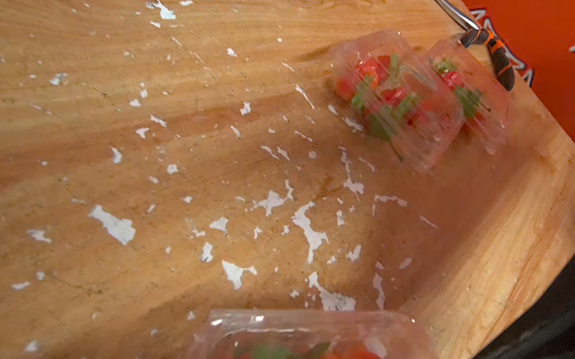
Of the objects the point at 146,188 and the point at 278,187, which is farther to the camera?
the point at 278,187

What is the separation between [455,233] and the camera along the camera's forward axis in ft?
0.856

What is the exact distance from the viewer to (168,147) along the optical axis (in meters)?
0.188

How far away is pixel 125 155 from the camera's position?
0.176 meters

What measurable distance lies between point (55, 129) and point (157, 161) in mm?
42

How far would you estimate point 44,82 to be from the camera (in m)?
0.177

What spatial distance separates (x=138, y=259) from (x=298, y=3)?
0.252 m

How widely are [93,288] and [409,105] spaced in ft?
0.718

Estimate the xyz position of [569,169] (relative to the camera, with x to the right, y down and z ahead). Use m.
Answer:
(0.381, -0.012, 0.443)

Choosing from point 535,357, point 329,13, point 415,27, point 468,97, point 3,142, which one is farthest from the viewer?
point 415,27

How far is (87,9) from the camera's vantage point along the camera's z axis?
0.687 ft

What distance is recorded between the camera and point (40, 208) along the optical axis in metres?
0.149

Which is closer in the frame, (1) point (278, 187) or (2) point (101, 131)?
(2) point (101, 131)

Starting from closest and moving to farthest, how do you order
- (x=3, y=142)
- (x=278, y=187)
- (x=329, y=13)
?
(x=3, y=142) < (x=278, y=187) < (x=329, y=13)

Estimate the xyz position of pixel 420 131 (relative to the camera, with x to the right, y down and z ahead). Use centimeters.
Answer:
(9.5, -3.2, 24.6)

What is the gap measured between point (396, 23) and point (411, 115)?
0.195 meters

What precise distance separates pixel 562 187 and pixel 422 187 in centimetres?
26.3

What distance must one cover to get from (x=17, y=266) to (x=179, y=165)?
7.3 cm

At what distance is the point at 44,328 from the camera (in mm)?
130

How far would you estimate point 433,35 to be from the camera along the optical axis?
438mm

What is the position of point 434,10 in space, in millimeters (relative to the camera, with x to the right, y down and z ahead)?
(206, -221, 485)

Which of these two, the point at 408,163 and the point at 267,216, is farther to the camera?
the point at 408,163

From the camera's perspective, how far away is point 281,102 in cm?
24.5
